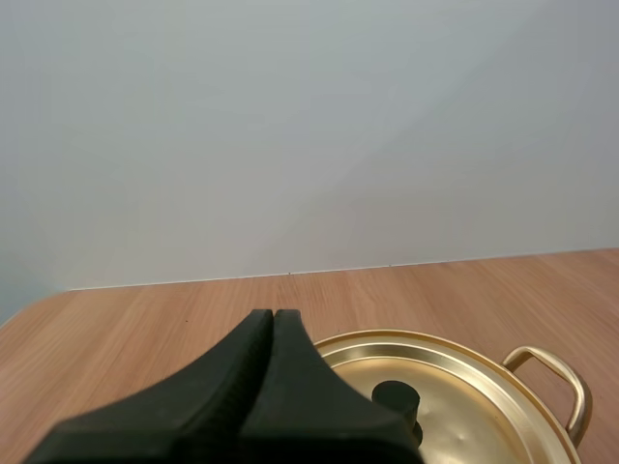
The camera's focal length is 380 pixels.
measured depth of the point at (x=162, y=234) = 48.3 centimeters.
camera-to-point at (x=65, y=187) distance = 45.0 centimeters.
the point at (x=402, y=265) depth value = 52.0 centimeters.
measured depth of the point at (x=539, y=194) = 49.1 centimeters.
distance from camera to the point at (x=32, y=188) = 44.8 centimeters.
